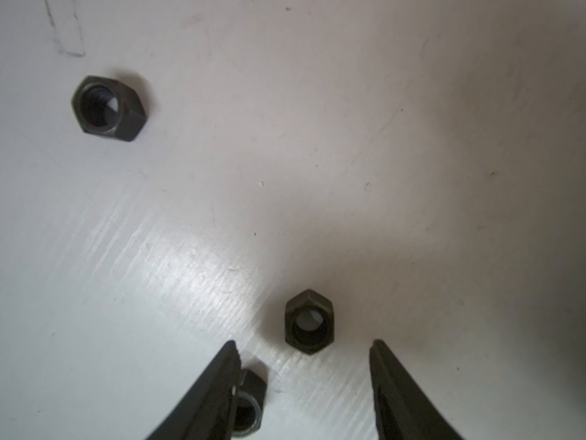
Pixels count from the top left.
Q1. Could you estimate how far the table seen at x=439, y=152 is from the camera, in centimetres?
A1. 10 cm

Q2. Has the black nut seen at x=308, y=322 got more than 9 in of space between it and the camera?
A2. no

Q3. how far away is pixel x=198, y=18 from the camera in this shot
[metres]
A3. 0.10 m

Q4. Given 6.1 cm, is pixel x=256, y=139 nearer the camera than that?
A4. no

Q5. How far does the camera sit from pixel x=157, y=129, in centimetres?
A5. 11 cm

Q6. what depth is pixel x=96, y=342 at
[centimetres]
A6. 12 cm

